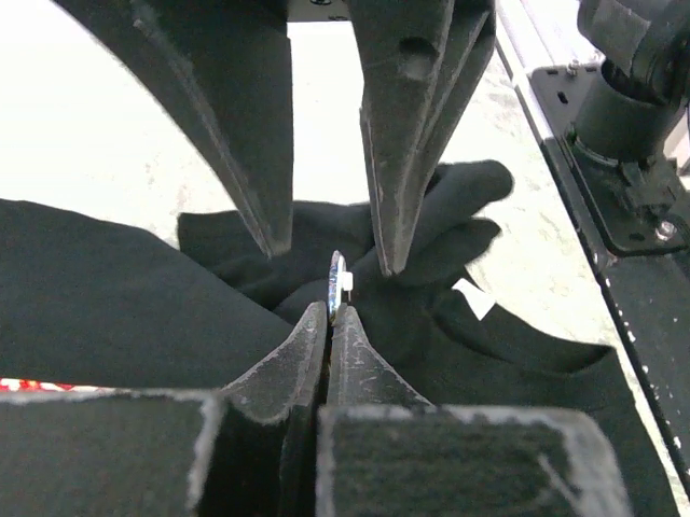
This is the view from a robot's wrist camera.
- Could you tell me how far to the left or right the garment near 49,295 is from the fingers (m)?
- 0.191 meters to the left.
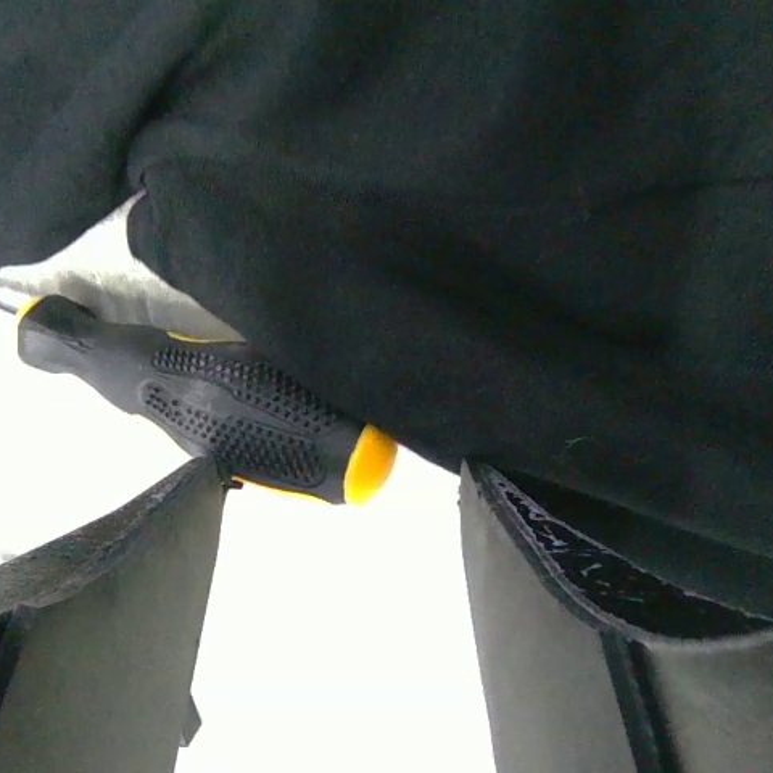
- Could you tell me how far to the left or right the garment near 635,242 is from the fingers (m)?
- 0.047 meters to the right.
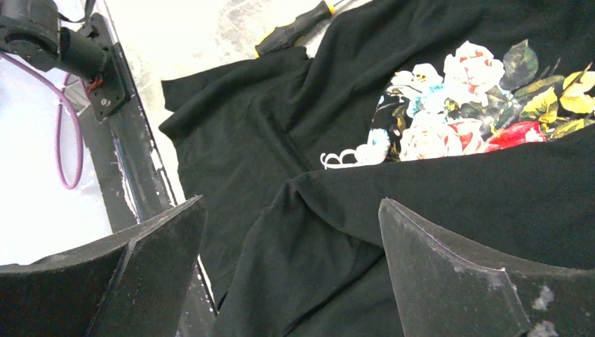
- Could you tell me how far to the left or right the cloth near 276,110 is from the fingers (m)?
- 0.025 meters to the left.
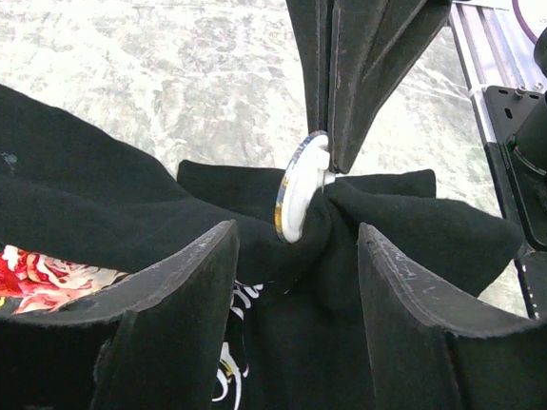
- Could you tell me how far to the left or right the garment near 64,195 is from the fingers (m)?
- 0.150 meters to the left.
